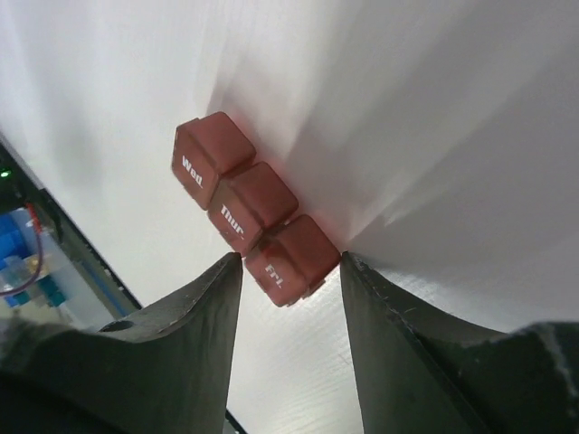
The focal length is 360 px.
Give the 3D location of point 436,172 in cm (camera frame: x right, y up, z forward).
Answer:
(4.3, 1.4, 10.7)

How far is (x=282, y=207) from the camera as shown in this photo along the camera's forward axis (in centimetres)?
14.1

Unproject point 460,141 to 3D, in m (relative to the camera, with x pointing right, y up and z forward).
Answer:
(0.047, 0.022, 0.098)

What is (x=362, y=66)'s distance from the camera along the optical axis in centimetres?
10.7

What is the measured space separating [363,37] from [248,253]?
0.302ft

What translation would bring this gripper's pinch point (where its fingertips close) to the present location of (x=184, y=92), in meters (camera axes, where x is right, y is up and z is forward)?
(-0.051, 0.078, 0.020)

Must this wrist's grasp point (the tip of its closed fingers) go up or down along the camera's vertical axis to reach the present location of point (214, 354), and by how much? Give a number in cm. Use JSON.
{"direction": "down", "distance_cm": 2.2}

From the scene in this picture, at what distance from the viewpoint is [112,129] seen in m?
0.239

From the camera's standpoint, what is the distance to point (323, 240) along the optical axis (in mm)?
144

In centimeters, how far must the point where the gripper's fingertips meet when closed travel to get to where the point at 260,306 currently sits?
7.9

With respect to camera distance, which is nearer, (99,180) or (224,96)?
(224,96)

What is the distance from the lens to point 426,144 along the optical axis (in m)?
0.105

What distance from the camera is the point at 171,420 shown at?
0.237 ft

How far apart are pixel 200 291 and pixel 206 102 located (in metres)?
0.098

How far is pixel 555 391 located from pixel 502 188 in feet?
0.252

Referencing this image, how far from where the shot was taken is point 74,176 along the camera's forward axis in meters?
0.342

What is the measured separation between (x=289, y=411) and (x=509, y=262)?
8.60 inches

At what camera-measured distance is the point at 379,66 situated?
10.3 centimetres

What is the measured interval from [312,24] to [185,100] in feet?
0.277

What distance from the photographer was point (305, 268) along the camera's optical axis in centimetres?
13.6

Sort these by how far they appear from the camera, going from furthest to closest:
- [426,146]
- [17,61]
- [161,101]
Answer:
[17,61] > [161,101] > [426,146]

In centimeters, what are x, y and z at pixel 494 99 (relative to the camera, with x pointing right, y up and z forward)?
(5.1, 3.0, 8.9)

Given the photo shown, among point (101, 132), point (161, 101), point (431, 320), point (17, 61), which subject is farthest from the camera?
point (17, 61)

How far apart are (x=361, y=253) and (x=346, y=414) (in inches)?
4.87

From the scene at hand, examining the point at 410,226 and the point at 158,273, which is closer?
the point at 410,226

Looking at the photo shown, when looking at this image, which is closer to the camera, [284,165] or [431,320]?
[431,320]

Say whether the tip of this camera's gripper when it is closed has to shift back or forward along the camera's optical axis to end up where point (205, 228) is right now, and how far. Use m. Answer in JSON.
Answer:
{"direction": "forward", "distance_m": 0.067}
